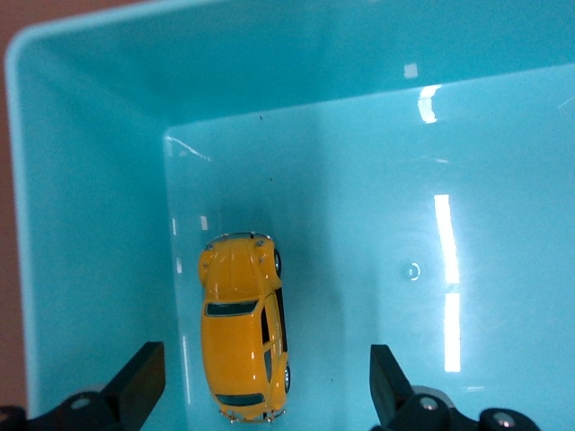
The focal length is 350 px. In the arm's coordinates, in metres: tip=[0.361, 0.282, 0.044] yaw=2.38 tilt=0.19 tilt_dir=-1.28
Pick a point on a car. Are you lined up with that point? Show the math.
Car: pixel (244, 341)
Spot straight below the gripper: (275, 339)
Error right in the image ≈ -0.012 m
Error up in the image ≈ 0.002 m
Image right, in the arm's axes = (cos(yaw), sin(yaw)) = (cos(2.38), sin(2.38)) = (-0.724, 0.690)
Image up, in the arm's axes = (-sin(yaw), cos(yaw)) = (-0.690, -0.724)
Move = error right × image right + error up × image up = -0.012 × (-0.724, 0.690) + 0.002 × (-0.690, -0.724) = (0.007, -0.010) m
Goal = tip + move = (0.361, 0.282) + (0.007, -0.010) = (0.368, 0.272) m
Length of the move = √(0.007² + (-0.010)²) = 0.012 m
Lined up (within 0.02 m)? 0.012 < 0.02, so yes
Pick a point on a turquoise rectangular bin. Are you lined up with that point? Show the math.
Turquoise rectangular bin: pixel (390, 136)
Spot straight below the gripper: (275, 339)
Error right in the image ≈ 0.064 m
Error up in the image ≈ 0.110 m
Image right, in the arm's axes = (cos(yaw), sin(yaw)) = (cos(2.38), sin(2.38)) = (-0.724, 0.690)
Image up, in the arm's axes = (-sin(yaw), cos(yaw)) = (-0.690, -0.724)
Move = error right × image right + error up × image up = 0.064 × (-0.724, 0.690) + 0.110 × (-0.690, -0.724) = (-0.122, -0.035) m
Goal = tip + move = (0.361, 0.282) + (-0.122, -0.035) = (0.239, 0.247) m
Length of the move = √((-0.122)² + (-0.035)²) = 0.127 m
Lined up (within 0.02 m)? 0.127 ≥ 0.02, so no
